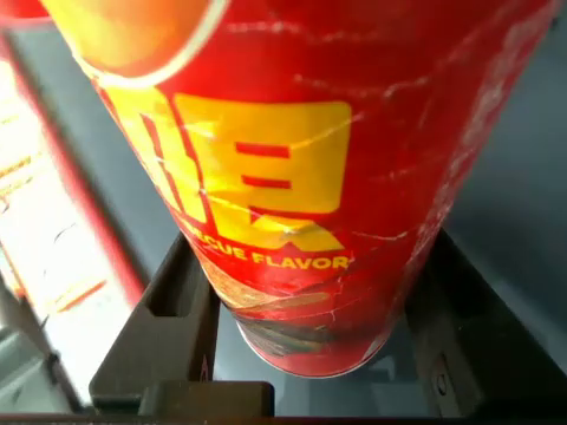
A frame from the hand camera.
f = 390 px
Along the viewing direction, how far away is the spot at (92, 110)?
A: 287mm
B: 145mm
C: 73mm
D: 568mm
A
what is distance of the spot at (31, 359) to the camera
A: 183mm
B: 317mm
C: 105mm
B
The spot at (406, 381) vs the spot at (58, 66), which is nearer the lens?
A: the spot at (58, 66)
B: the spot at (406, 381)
B
